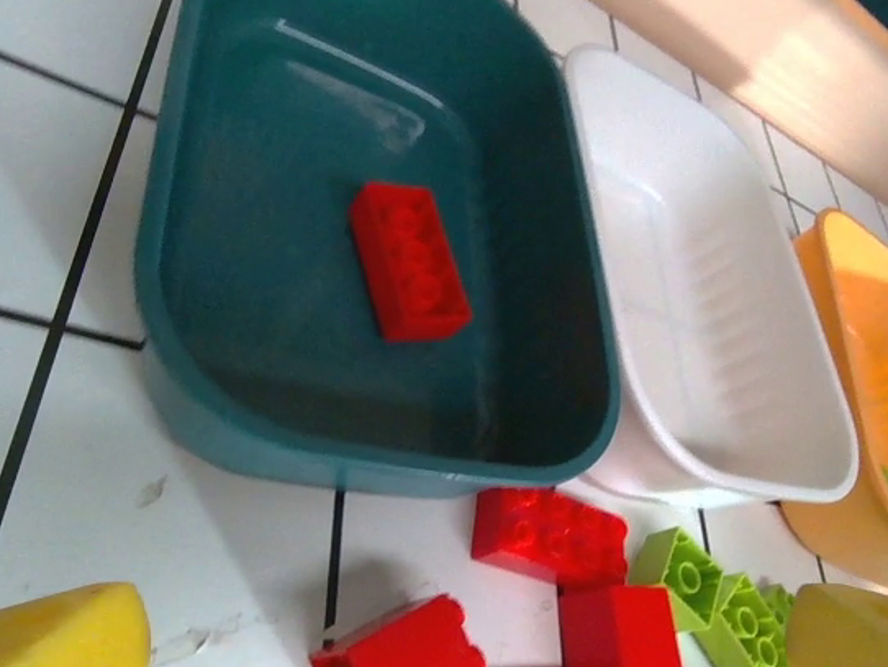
how do i move the hand so it points straight at the dark teal plastic tray at (315, 89), left/right and up/down
Round it.
Needs 7 centimetres to the left and 6 centimetres up to point at the dark teal plastic tray at (315, 89).
Give the lateral move that would center the gripper on the white tray at (733, 415). Round it.
Approximately 16 centimetres to the right.
How far ahead of your fingertips is the white tray at (733, 415), counting only the way the gripper faces? Round it.
The white tray at (733, 415): 26 centimetres.
